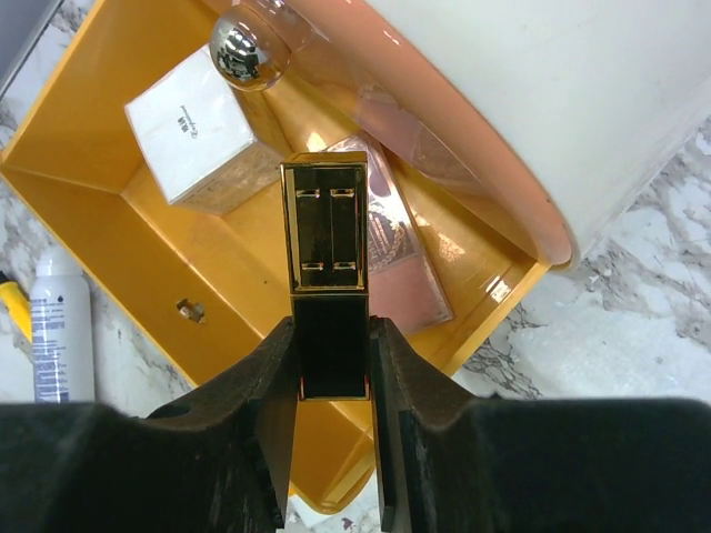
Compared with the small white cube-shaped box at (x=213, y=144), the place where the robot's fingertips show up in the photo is lower.
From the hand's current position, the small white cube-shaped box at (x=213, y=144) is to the left.
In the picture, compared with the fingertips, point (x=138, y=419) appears lower.
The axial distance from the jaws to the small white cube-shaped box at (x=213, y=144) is 3.6 in.
